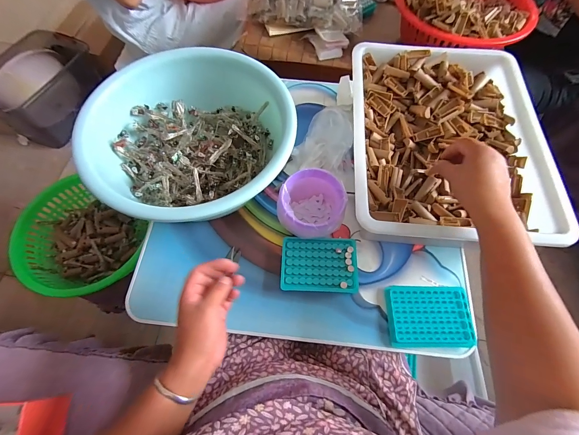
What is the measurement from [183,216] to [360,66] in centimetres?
43.5

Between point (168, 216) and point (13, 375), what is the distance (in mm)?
406

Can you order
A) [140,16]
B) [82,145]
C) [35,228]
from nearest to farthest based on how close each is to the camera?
1. [82,145]
2. [35,228]
3. [140,16]

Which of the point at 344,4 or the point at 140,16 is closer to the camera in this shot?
the point at 344,4

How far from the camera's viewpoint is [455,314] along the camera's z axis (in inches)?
18.46

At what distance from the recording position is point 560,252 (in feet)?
3.44

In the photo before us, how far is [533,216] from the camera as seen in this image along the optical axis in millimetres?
468

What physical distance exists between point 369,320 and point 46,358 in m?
0.58

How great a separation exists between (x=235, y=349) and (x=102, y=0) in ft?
3.46

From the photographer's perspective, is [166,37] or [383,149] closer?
[383,149]

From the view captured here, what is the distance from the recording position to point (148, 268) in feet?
1.70

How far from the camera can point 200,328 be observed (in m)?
0.34

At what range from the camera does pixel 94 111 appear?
0.50 m

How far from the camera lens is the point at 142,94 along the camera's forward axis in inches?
22.30

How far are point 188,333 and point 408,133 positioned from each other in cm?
49.9

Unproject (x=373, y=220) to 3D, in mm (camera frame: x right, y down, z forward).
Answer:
(125, 5, 424)

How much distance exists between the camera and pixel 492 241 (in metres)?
0.35

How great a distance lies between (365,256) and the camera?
0.52 m

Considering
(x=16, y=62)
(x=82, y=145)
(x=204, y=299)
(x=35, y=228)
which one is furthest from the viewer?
(x=16, y=62)

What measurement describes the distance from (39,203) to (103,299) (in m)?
0.31

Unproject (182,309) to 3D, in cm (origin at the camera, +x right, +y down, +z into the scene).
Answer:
(-13.2, 11.3, 35.0)

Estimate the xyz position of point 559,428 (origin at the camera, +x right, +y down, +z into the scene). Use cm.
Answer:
(23.2, 18.1, 24.4)
